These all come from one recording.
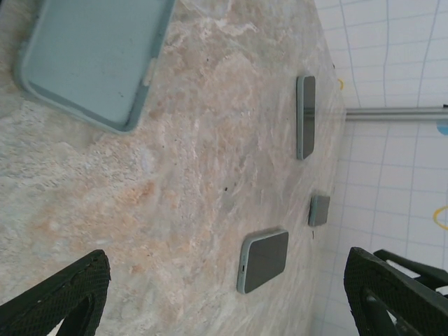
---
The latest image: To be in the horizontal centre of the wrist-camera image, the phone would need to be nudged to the left.
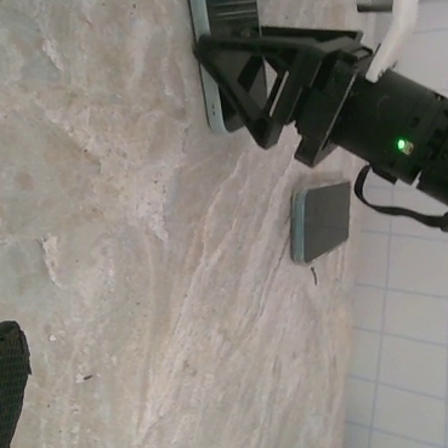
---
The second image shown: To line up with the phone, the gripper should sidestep right.
